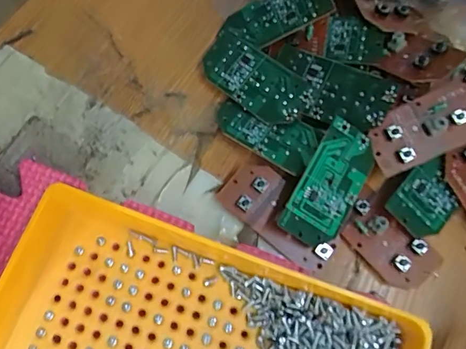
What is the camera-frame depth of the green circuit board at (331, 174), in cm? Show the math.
Edges: (359, 130), (298, 240)
True span across the view ≈ 5.9 cm
Span in the image = √((359 − 298)² + (240 − 130)²) = 126 px
Focal length ≈ 390 px
Depth = focal length × true span / span in the image = 390 × 5.9 / 126 = 18.3 cm
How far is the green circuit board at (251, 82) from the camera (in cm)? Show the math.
Edges: (208, 49), (302, 113)
True span across the view ≈ 6.0 cm
Span in the image = √((302 − 208)² + (113 − 49)²) = 114 px
Depth = focal length × true span / span in the image = 390 × 6.0 / 114 = 20.5 cm
